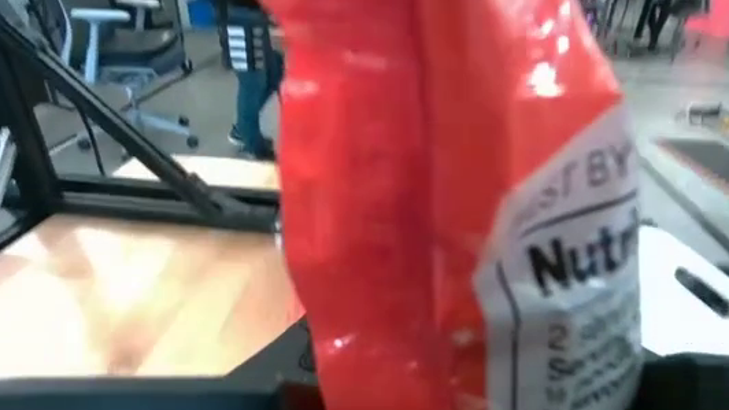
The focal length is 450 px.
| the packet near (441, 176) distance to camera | 5.4 centimeters |
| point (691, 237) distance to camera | 196.7 centimeters |
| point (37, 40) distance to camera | 46.2 centimeters |
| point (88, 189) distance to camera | 56.9 centimeters |
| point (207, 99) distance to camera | 328.8 centimeters |
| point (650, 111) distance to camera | 349.6 centimeters |
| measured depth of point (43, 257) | 47.8 centimeters |
